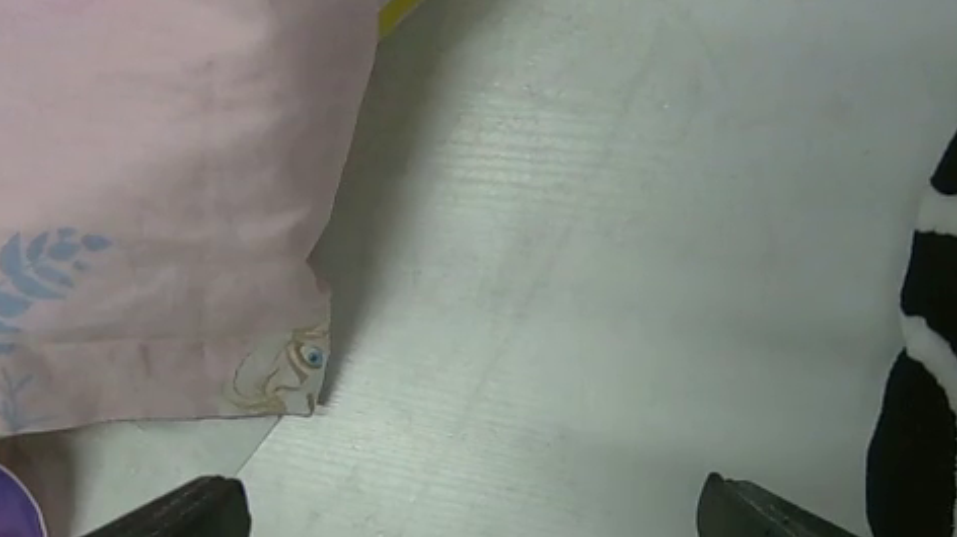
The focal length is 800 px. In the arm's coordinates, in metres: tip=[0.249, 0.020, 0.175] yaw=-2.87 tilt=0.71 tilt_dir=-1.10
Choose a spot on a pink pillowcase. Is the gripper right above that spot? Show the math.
Pink pillowcase: at (96, 98)
Spot straight below the gripper: (537, 350)
Offset right in the picture: about -0.122 m
Offset up in the picture: about 0.085 m
Picture right, in the arm's axes = (cos(yaw), sin(yaw)) = (cos(-2.87), sin(-2.87)) = (-0.963, -0.268)
Picture up, in the arm's axes = (-sin(yaw), cos(yaw)) = (0.268, -0.963)
Move = offset right * picture right + offset up * picture up = -0.122 * (-0.963, -0.268) + 0.085 * (0.268, -0.963) = (0.140, -0.049) m
Goal = tip + move = (0.249, 0.020) + (0.140, -0.049) = (0.389, -0.029) m
Distance to move = sqrt(0.140^2 + (-0.049)^2) = 0.148 m
Lined up (within 0.02 m)? 0.148 >= 0.02, so no
